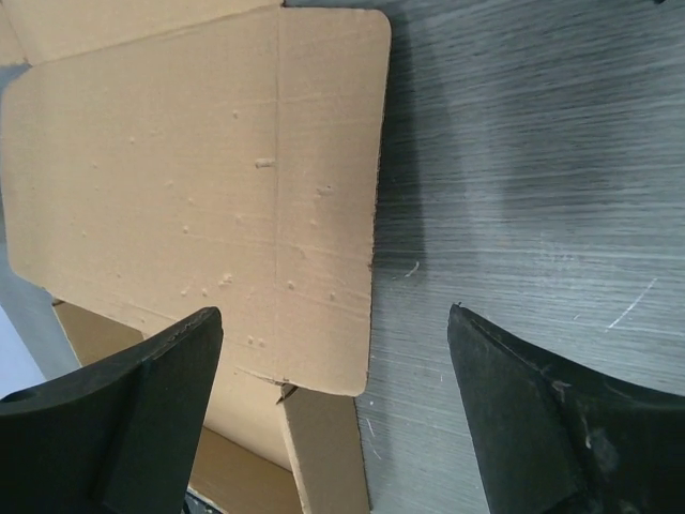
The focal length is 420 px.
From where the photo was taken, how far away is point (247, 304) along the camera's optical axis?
21.7 cm

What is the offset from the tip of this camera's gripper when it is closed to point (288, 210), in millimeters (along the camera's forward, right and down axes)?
(44, -20, -41)

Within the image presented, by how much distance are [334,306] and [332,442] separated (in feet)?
0.417

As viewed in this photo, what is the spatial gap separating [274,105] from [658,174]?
0.502 feet

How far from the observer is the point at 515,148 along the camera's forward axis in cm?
16.0

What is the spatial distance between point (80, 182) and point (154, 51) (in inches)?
4.51

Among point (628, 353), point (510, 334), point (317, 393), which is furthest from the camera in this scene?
point (317, 393)

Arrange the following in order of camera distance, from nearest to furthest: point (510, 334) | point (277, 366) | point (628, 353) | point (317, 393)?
point (510, 334) < point (628, 353) < point (277, 366) < point (317, 393)

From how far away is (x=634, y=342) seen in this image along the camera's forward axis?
0.168 metres

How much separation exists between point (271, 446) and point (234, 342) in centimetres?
19.5

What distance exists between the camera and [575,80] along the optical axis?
0.140 m

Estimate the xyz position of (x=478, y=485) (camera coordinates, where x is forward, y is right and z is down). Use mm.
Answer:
(256, 87, 137)

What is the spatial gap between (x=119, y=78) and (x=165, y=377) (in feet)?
0.767

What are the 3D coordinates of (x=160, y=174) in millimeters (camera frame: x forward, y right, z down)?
(244, -103, -51)

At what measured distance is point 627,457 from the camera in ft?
0.187

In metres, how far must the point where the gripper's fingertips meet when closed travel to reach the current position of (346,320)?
0.034

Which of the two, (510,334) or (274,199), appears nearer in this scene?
(510,334)

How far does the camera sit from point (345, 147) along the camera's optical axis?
0.565ft

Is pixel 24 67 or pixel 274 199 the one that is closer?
pixel 274 199

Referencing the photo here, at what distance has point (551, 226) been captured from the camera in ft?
0.544

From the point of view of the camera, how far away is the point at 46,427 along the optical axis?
6.1cm

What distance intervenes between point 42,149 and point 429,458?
1.195ft

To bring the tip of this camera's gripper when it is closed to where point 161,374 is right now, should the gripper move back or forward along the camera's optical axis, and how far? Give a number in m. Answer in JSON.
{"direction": "back", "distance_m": 0.050}

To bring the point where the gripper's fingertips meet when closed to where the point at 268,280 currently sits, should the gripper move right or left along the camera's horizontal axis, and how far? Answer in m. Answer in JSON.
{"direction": "left", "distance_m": 0.031}

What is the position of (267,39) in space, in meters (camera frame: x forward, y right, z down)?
(0.193, -0.032, -0.103)

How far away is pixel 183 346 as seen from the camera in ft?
0.371
